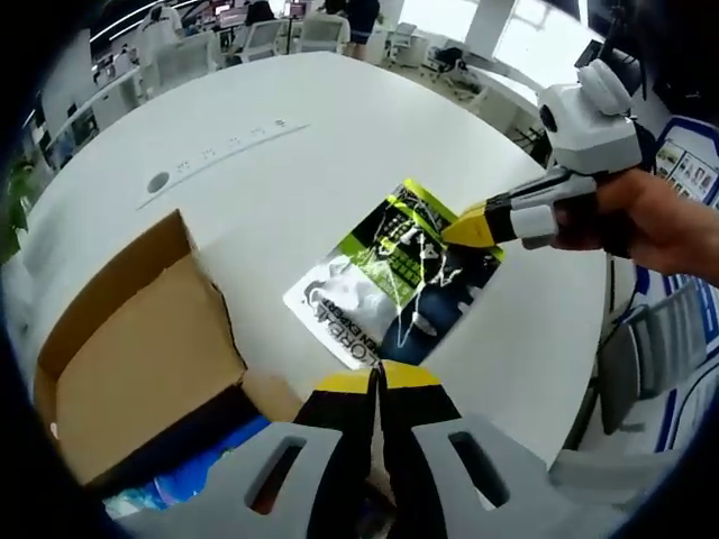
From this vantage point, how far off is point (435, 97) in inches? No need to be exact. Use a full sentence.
Looking through the camera, point (435, 97) is about 20 in away.
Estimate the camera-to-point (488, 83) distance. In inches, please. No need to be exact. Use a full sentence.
Along the camera's viewing axis, point (488, 83) is 55 in out.
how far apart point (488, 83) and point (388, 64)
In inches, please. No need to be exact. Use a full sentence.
A string stretched from point (488, 83) to point (388, 64) would measure 111 in.
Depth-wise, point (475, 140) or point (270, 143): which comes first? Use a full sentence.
Measured from the camera, the closer of point (475, 140) and point (270, 143) is point (270, 143).
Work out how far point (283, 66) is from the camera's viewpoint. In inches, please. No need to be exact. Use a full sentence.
In this image, the depth of point (283, 66) is roughly 20 in.
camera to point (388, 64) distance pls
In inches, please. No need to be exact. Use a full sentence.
The camera is separated from point (388, 64) by 126 in.
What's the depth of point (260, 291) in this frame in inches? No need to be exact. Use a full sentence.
Point (260, 291) has a depth from the camera of 7 in.
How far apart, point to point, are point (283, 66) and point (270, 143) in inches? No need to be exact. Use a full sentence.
Taking depth into account, point (283, 66) and point (270, 143) are 19 in apart.
